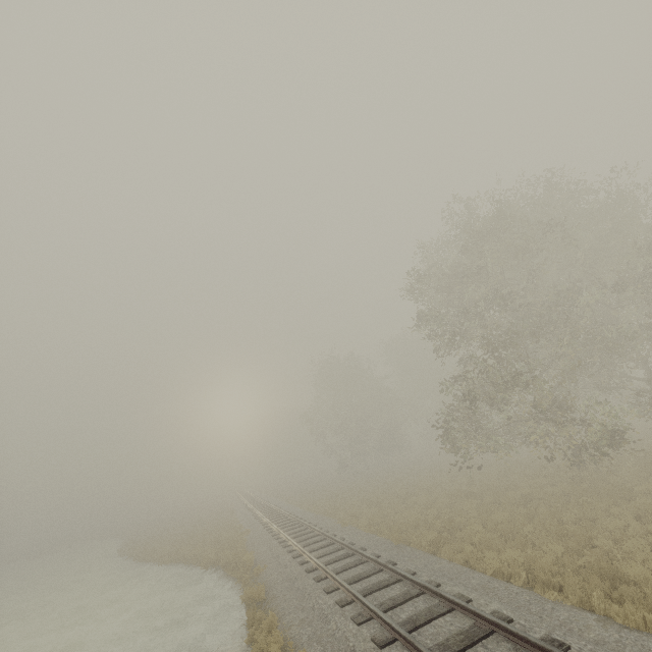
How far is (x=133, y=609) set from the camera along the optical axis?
52.7ft

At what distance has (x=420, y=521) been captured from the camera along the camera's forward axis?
15711mm

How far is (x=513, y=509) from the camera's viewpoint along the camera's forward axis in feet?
47.9

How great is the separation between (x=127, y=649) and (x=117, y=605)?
7331 mm

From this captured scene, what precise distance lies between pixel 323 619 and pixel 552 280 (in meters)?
22.4

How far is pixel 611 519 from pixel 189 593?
722 inches

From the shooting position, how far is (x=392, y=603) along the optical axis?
8359mm

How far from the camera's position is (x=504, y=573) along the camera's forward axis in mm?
9344

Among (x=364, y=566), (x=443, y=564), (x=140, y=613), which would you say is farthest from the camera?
(x=140, y=613)

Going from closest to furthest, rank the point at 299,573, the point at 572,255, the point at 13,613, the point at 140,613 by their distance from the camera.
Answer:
the point at 299,573 → the point at 140,613 → the point at 572,255 → the point at 13,613

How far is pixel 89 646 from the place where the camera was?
13.2 meters

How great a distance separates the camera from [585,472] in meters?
16.2

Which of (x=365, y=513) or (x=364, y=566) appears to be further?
(x=365, y=513)

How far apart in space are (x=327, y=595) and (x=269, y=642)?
1.96m

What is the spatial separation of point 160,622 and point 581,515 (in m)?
17.2

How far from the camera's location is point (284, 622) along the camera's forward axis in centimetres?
934

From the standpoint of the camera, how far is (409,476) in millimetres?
31422

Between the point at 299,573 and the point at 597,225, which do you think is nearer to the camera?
the point at 299,573

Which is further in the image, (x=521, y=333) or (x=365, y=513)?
(x=365, y=513)
